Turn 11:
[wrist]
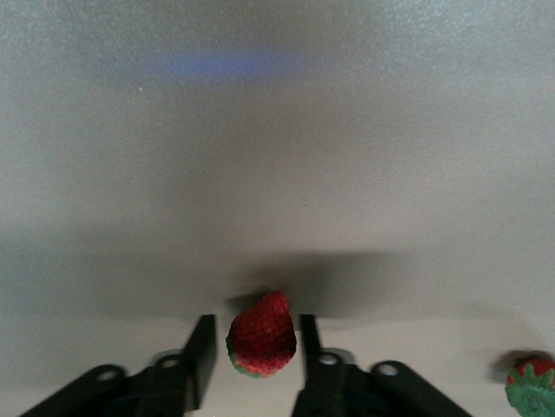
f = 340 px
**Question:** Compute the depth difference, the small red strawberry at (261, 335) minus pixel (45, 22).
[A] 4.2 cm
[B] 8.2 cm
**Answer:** [A]

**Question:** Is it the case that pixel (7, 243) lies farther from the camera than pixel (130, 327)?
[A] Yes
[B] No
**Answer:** [B]

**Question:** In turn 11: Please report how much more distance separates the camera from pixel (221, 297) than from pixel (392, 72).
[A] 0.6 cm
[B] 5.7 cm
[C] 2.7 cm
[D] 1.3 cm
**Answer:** [B]

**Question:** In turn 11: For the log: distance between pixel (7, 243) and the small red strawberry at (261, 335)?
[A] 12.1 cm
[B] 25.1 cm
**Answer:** [A]

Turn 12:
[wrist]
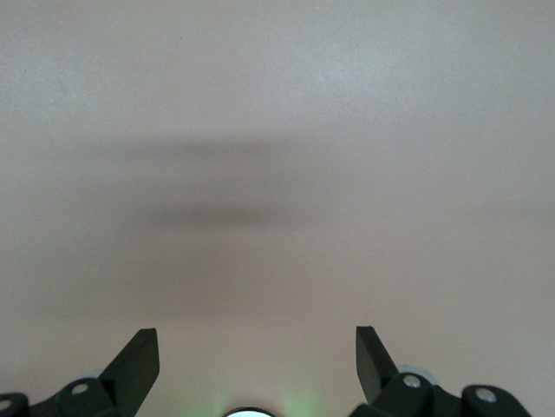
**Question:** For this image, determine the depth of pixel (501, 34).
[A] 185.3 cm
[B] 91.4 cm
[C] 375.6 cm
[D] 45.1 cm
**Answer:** [D]

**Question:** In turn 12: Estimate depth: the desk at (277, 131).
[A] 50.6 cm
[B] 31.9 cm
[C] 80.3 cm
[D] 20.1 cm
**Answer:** [A]

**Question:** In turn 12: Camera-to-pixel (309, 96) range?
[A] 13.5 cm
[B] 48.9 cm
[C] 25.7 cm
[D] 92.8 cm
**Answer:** [B]

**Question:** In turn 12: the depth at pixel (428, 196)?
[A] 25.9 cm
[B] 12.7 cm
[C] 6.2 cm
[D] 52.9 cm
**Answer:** [D]

